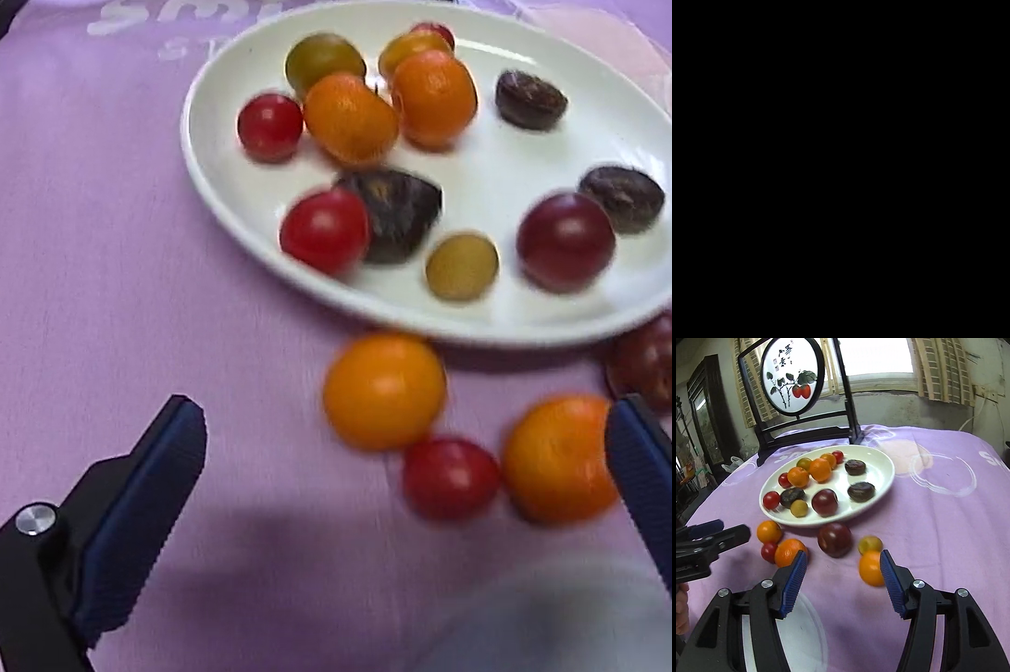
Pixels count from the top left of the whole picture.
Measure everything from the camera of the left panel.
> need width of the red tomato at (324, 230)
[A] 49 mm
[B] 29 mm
B
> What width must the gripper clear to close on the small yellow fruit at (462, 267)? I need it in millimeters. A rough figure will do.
29 mm.
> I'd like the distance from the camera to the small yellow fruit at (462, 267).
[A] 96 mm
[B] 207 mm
B
